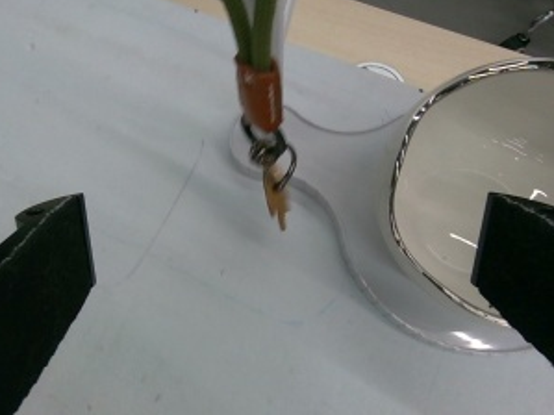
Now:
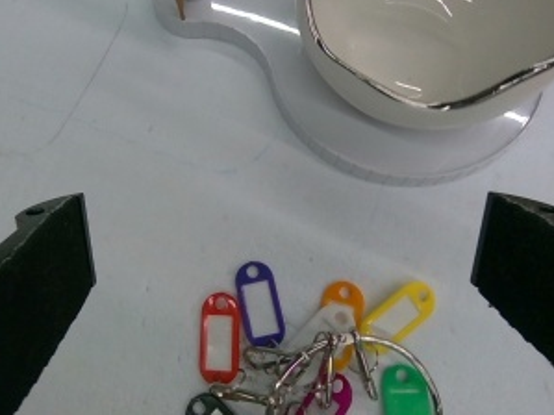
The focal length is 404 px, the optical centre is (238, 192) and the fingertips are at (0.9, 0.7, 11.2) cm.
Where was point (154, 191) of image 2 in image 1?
[224, 338]
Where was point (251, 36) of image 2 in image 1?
[321, 190]
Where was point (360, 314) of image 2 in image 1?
out of view
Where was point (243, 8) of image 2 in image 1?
[316, 160]
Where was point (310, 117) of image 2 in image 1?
[376, 280]
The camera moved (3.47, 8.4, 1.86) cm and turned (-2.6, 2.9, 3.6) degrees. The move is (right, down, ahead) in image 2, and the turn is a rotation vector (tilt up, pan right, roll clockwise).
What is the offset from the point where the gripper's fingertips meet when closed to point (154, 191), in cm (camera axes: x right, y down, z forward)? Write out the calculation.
In image 1: (224, 338)
Lens distortion: small
Without the rotation = (224, 338) rotated by (2.6, -2.9, -3.6) degrees = (212, 319)
Shift in y = 319 - 191 = 128 px
Pixels from centre = 319 - 192 = 127 px
Depth = (focal length × move down - pixels from centre × move ahead) / shift = (404 × 8.4 - 127 × 1.86) / 128 = (3393.6 - 236.22) / 128 = 3157.38 / 128 = 24.7 cm
Right of the camera = (x - centre x) × depth / focal length = (154 - 238) × 24.7 / 404 = -5.1 cm
Down from the camera = (y - centre y) × depth / focal length = (191 - 192) × 24.7 / 404 = -0.1 cm
From the fingertips = (right, down, depth) - fingertips = (-5.1, -0.1, 24.7) - (0.9, 0.7, 11.2) = (-6.0, -0.8, 13.5) cm
Between the fingers? no
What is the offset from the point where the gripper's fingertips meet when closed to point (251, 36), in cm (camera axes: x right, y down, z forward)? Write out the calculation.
In image 1: (321, 190)
Lens distortion: small
Without the rotation = (321, 190) rotated by (2.6, -2.9, -3.6) degrees = (299, 167)
Shift in y = 167 - 36 = 131 px
Pixels from centre = 167 - 192 = -25 px
Depth = (focal length × move down - pixels from centre × move ahead) / shift = (404 × 8.4 - (-25) × 1.86) / 131 = (3393.6 - (-46.5)) / 131 = 3440.1 / 131 = 26.3 cm
Right of the camera = (x - centre x) × depth / focal length = (251 - 238) × 26.3 / 404 = 0.8 cm
Down from the camera = (y - centre y) × depth / focal length = (36 - 192) × 26.3 / 404 = -10.2 cm
From the fingertips = (right, down, depth) - fingertips = (0.8, -10.2, 26.3) - (0.9, 0.7, 11.2) = (-0.1, -10.9, 15.1) cm
Between the fingers? no
